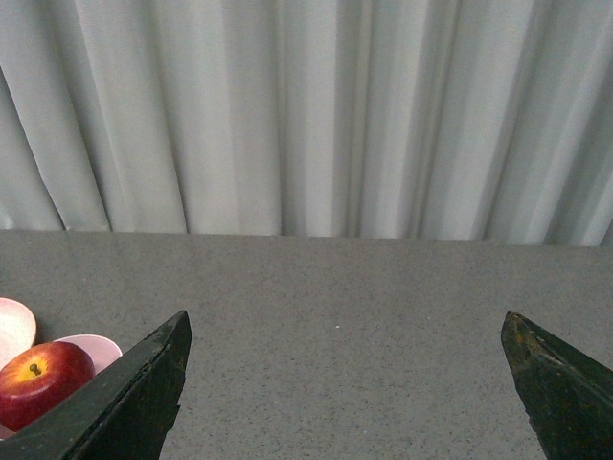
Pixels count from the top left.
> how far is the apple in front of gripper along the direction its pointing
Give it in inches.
~5.7 inches.
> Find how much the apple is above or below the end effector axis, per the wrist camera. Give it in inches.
Down 7.8 inches.
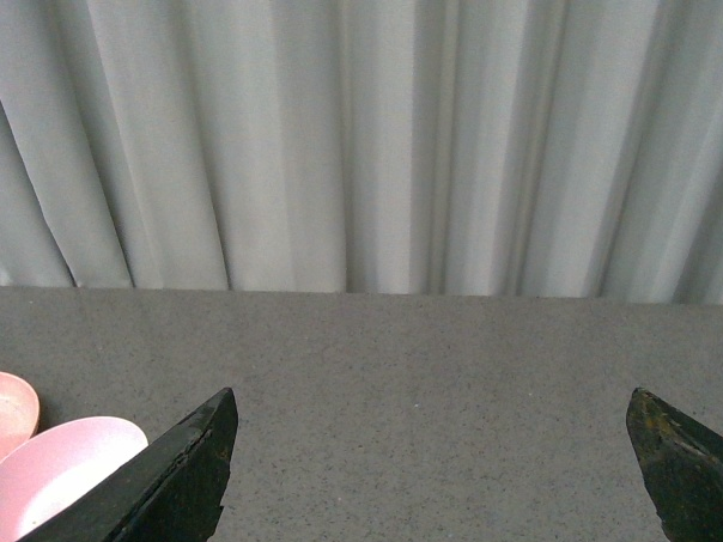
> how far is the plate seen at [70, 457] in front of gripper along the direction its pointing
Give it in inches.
~8.3 inches.
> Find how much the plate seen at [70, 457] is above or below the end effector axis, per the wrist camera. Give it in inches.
Down 10.5 inches.
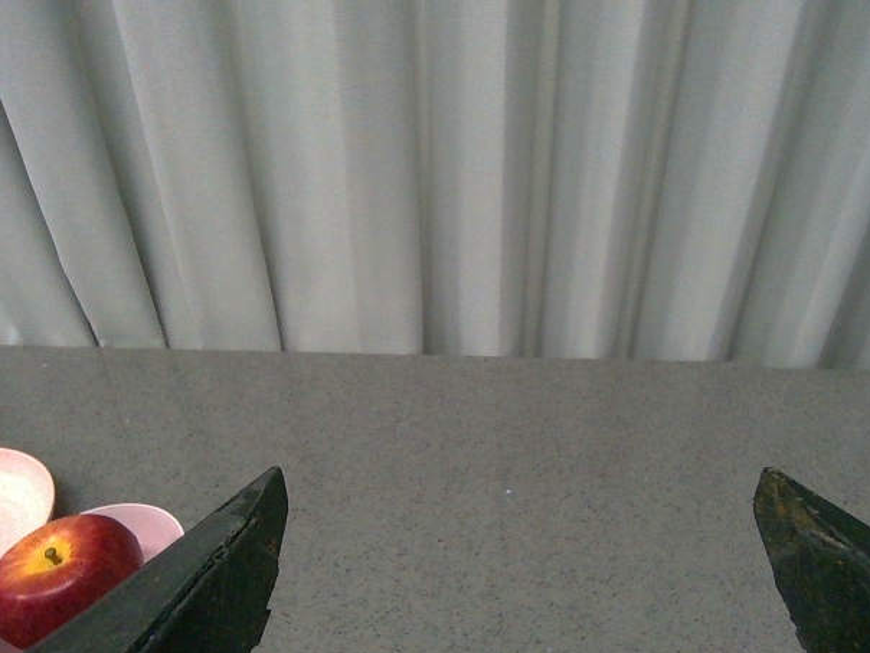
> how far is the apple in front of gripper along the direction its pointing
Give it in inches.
~5.7 inches.
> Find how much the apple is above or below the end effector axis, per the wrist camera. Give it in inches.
Down 7.8 inches.
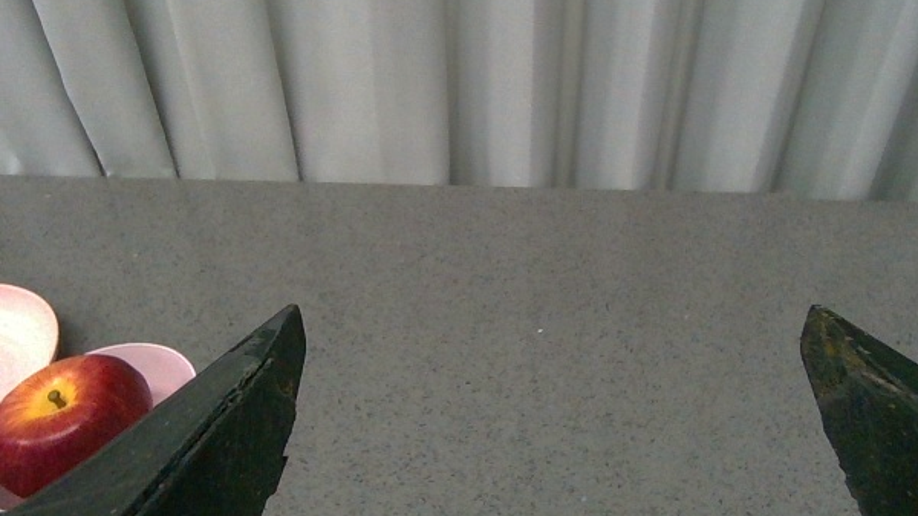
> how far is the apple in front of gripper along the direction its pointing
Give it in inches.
~5.8 inches.
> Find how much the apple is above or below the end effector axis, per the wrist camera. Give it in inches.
Down 7.8 inches.
